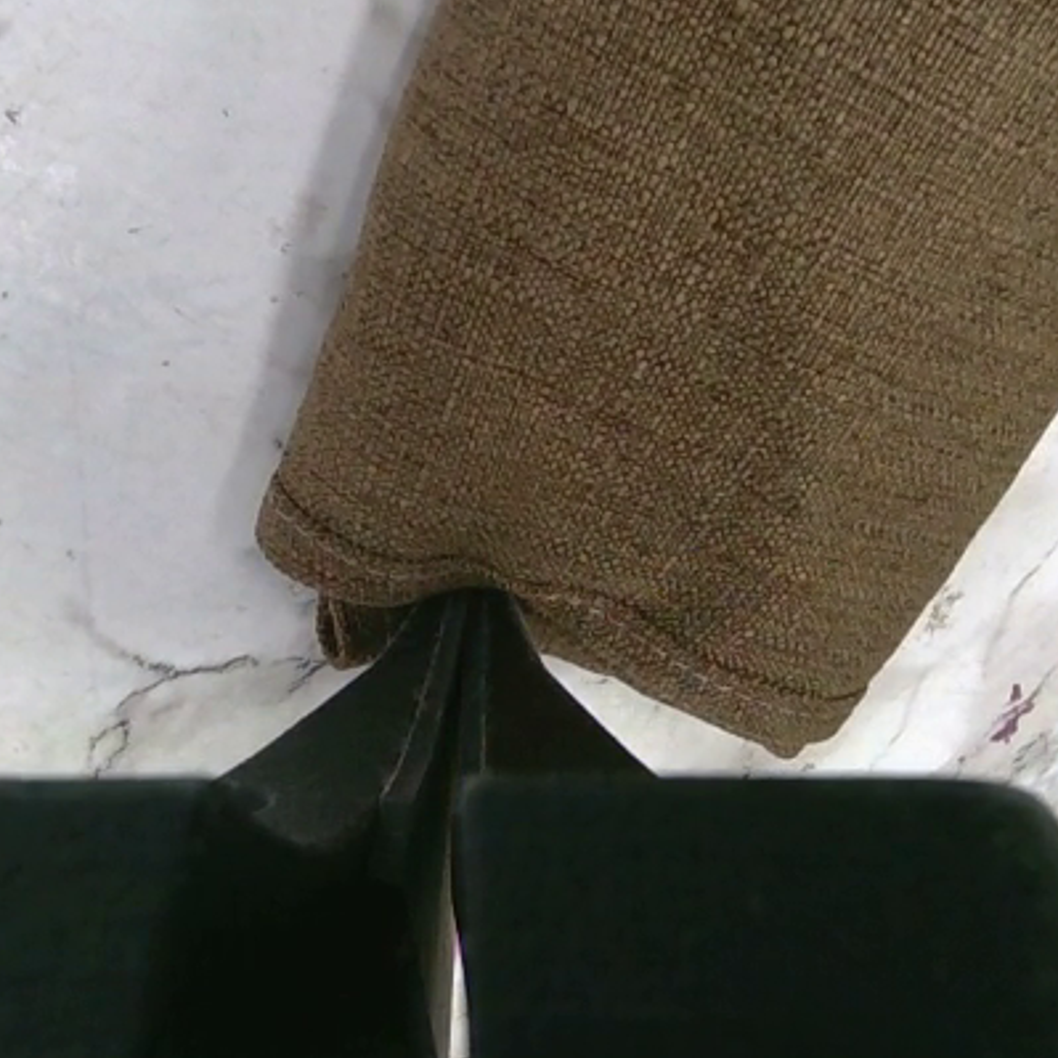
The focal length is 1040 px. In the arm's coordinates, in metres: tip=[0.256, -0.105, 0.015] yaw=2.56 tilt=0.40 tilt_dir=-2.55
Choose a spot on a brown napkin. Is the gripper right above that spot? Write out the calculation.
Brown napkin: at (807, 136)
Spot straight below the gripper: (466, 586)
Gap right in the picture ≈ 0.032 m
Gap up in the picture ≈ 0.068 m
Picture right, in the arm's axes = (cos(yaw), sin(yaw)) = (cos(2.56), sin(2.56)) = (-0.836, 0.549)
Picture up, in the arm's axes = (-sin(yaw), cos(yaw)) = (-0.549, -0.836)
Move = gap right * picture right + gap up * picture up = 0.032 * (-0.836, 0.549) + 0.068 * (-0.549, -0.836) = (-0.064, -0.039) m
Goal = tip + move = (0.256, -0.105) + (-0.064, -0.039) = (0.192, -0.144) m
Distance to move = sqrt((-0.064)^2 + (-0.039)^2) = 0.075 m
Lined up (within 0.02 m)? 0.075 >= 0.02, so no
